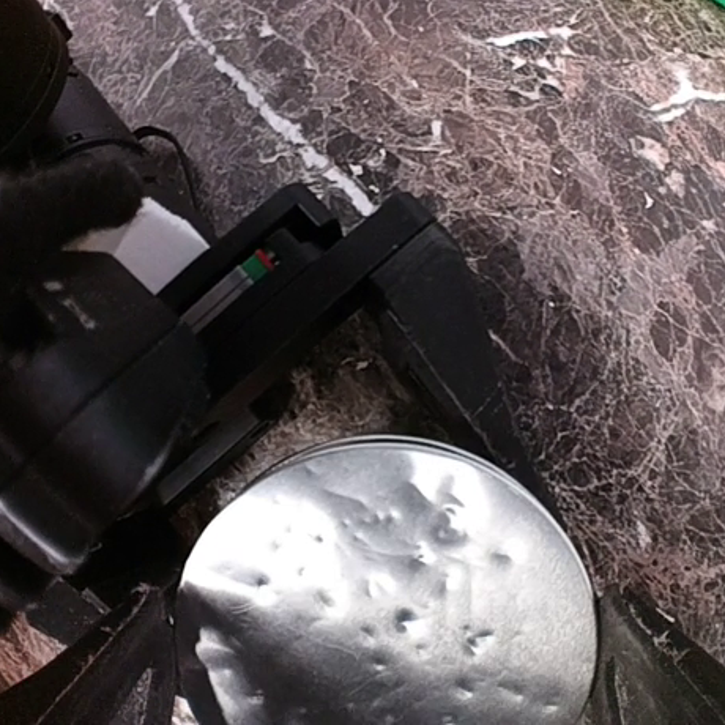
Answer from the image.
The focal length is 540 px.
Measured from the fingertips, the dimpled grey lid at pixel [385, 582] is 0.01 metres away.
